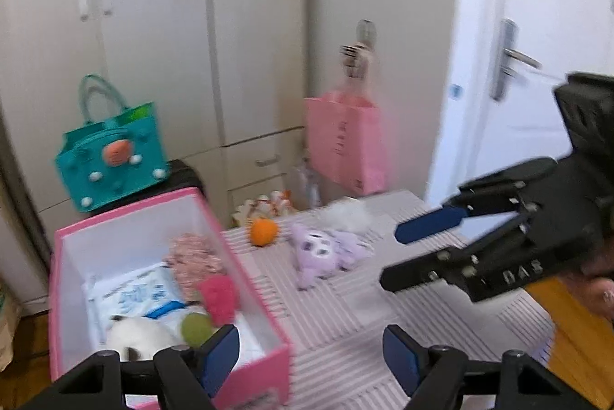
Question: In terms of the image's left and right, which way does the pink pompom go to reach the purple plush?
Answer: Right

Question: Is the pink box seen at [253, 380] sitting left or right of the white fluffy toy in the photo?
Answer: Left

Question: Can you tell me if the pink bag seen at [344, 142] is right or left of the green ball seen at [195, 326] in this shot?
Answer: Right

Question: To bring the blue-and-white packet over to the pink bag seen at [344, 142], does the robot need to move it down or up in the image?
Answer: Up

